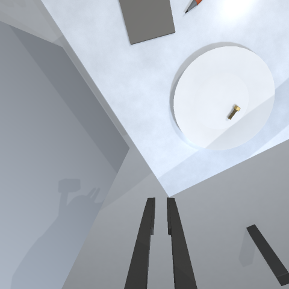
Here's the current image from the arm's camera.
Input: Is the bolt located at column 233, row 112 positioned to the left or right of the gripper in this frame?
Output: Right.
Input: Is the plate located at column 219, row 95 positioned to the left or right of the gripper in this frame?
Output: Right.
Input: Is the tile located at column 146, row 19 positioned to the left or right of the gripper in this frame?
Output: Left.
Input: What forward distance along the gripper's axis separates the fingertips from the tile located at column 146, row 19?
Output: Approx. 25.0 cm.
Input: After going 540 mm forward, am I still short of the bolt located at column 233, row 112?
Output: No.
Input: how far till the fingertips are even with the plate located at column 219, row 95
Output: Approx. 25.9 cm.
